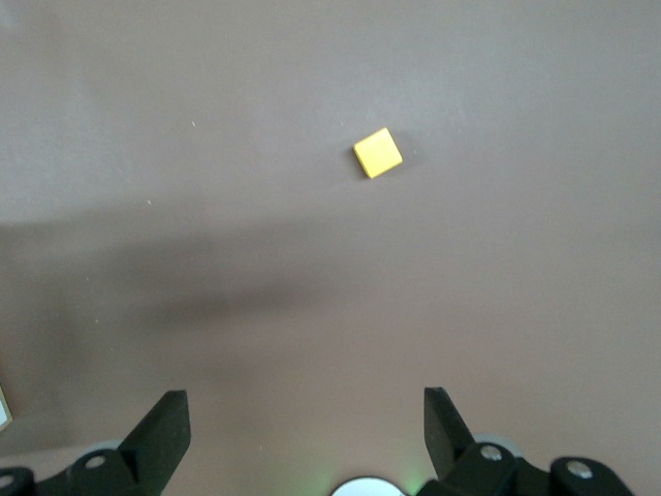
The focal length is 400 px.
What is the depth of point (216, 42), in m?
0.553
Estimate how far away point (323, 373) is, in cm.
65.5
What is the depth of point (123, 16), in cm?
54.7
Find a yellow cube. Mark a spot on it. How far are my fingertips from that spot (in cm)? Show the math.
Where the fingertips would meet: at (306, 395), depth ≈ 16.4 cm
Yellow cube: at (377, 152), depth ≈ 54.7 cm
Forward = object depth − fingertip depth = 54.7 − 16.4 = 38.3 cm
Right of the fingertips ≈ 7.1 cm
Down from the fingertips ≈ -19.3 cm
Total distance = √(forward² + right² + down²) = √(38.3² + 7.1² + (-19.3)²) = 43.5 cm
